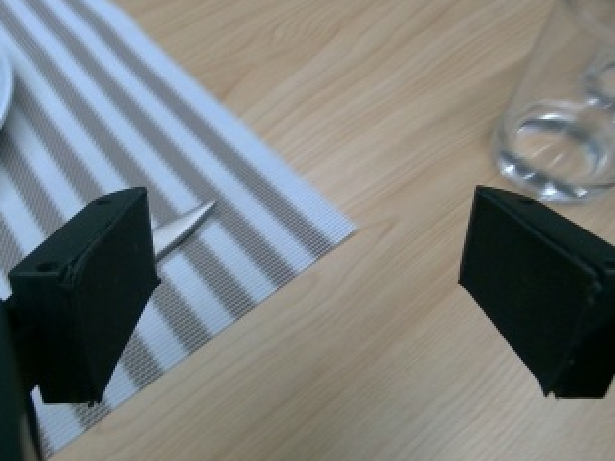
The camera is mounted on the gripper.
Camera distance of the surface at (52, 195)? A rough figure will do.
210 millimetres.
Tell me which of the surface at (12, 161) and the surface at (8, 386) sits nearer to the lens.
The surface at (8, 386).
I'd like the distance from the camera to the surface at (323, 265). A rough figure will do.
197 millimetres.
